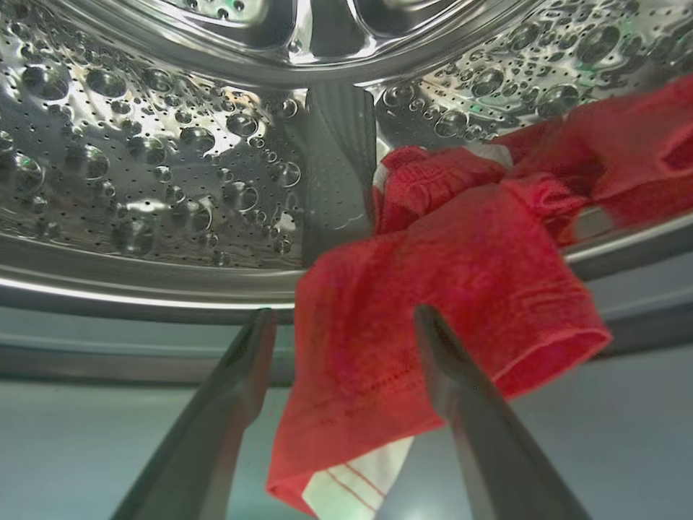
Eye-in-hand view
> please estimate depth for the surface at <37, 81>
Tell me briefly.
Its depth is about 0.227 meters.
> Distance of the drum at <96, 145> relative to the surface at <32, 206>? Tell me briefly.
I'd say 0.060 meters.
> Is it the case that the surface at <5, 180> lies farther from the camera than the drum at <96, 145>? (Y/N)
N
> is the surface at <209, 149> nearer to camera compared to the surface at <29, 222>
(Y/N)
N
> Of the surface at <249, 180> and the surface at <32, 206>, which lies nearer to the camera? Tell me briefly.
Pretty sure it's the surface at <32, 206>.
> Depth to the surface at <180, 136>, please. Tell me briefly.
Estimated at 0.275 meters.
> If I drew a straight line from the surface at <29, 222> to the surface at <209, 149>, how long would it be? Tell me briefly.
I get 0.129 meters.
